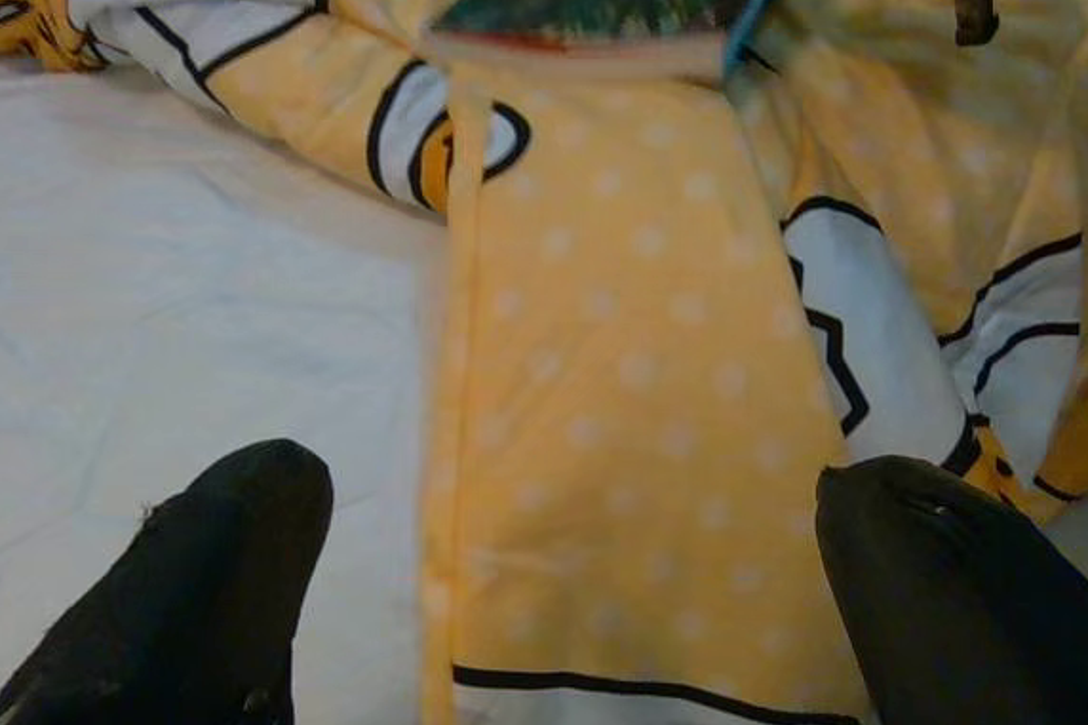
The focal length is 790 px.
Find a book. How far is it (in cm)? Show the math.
Location: (584, 23)
Opposite edges: (427, 26), (756, 26)
Span in pixels = 756 - 427 = 329 px
Physical span ≈ 14.2 cm
Depth = focal length × physical span / span in pixels = 790 × 14.2 / 329 = 34.1 cm
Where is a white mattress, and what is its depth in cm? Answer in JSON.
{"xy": [132, 292], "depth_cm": 38.0}
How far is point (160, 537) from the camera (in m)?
0.07
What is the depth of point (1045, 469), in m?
0.39
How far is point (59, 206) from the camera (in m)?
0.42
